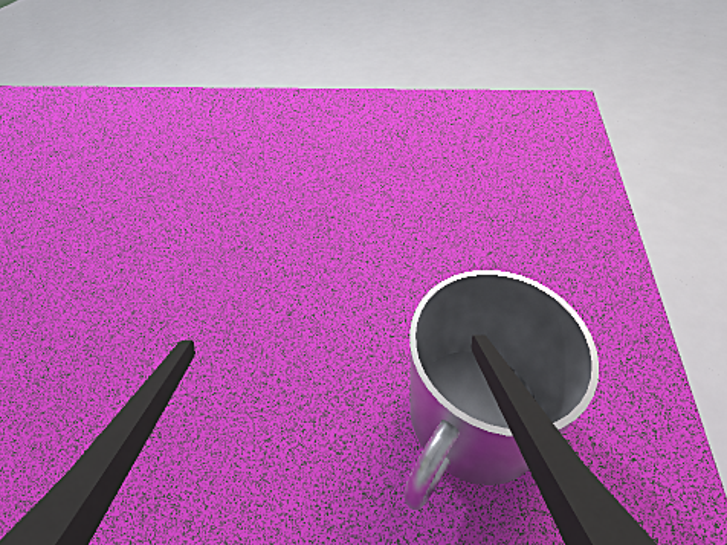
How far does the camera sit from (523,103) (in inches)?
20.34

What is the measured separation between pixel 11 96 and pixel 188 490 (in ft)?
2.660

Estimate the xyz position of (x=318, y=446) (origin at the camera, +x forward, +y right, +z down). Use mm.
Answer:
(286, -32, 118)

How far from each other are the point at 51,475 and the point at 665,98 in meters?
2.229

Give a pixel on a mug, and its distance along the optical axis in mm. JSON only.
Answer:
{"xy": [451, 365], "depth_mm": 308}

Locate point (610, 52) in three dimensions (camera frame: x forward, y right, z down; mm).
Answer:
(1953, 1237, -1114)

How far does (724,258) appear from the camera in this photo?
118.4 centimetres

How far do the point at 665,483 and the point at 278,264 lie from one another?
321 mm

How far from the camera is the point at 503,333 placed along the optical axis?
0.916 ft

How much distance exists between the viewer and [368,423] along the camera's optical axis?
0.958 ft

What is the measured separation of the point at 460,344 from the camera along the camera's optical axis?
0.303 meters

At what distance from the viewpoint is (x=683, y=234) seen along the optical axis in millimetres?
1247

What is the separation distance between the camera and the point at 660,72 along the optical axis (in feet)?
5.913

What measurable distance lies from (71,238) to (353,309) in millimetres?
339

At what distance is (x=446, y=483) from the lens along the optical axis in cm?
26.7
